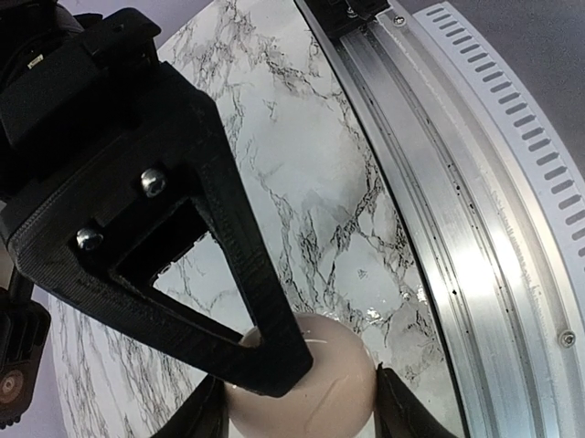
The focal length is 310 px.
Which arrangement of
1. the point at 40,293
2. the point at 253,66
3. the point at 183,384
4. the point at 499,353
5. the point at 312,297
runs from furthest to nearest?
the point at 40,293, the point at 253,66, the point at 183,384, the point at 312,297, the point at 499,353

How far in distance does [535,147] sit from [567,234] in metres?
0.061

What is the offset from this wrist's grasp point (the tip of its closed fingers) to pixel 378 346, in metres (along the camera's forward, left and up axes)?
(0.092, -0.051, -0.025)

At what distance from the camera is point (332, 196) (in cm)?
22.3

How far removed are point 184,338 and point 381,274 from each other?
0.494ft

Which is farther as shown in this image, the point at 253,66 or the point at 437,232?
the point at 253,66

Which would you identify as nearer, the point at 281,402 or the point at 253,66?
the point at 281,402

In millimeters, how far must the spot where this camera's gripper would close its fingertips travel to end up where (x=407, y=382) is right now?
114

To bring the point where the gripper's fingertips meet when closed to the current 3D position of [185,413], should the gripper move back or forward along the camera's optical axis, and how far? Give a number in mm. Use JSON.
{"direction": "back", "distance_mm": 28}

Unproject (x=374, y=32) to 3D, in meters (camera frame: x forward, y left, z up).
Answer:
(0.235, -0.068, 0.174)

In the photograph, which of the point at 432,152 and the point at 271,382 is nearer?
the point at 271,382

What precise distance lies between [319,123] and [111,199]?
0.663ft

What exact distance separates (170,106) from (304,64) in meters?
0.231

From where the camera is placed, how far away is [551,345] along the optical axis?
13.2 centimetres

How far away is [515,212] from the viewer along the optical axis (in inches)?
6.28

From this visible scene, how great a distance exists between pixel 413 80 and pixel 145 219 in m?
0.217

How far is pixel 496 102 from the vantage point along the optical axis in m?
0.176

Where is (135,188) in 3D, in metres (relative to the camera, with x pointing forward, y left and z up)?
(0.068, 0.039, 0.009)

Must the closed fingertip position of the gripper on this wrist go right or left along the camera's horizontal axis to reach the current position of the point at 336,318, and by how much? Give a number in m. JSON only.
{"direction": "right", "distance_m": 0.025}

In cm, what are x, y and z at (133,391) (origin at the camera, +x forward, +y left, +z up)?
(30.2, 20.0, -20.3)

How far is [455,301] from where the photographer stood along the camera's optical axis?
169 millimetres

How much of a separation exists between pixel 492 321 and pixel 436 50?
0.670 feet

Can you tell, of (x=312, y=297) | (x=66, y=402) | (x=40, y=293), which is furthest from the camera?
(x=40, y=293)

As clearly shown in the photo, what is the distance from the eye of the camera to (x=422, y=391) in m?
0.164

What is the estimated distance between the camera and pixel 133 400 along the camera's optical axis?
30.0 centimetres

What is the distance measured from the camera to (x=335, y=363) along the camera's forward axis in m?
0.083

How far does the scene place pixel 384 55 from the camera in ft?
0.741
